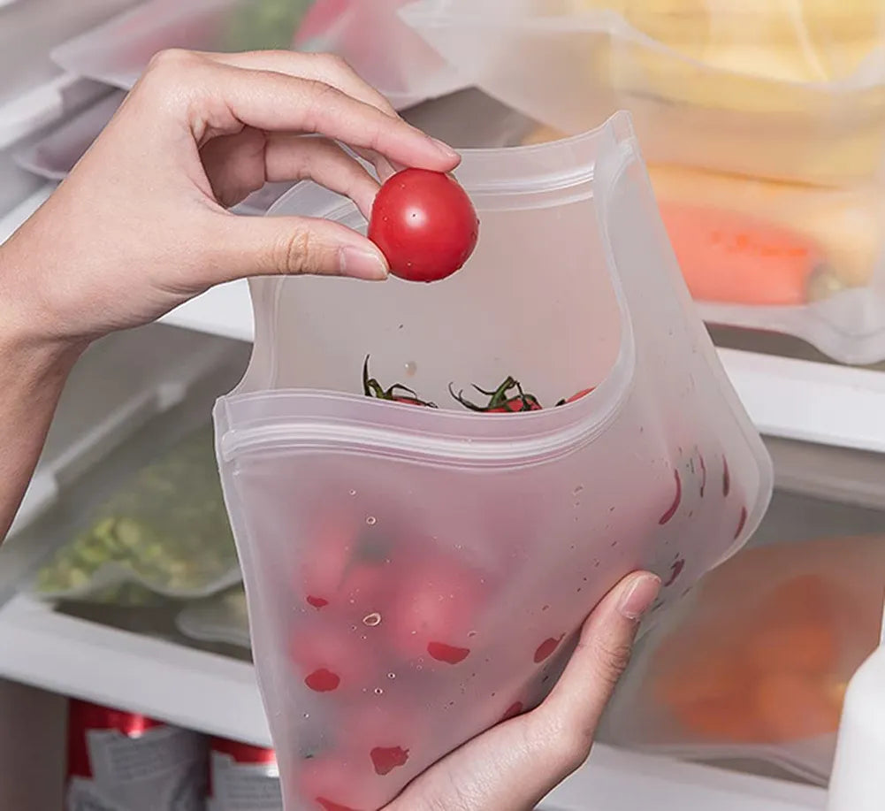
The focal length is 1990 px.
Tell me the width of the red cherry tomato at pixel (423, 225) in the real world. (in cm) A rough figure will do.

approx. 3 cm

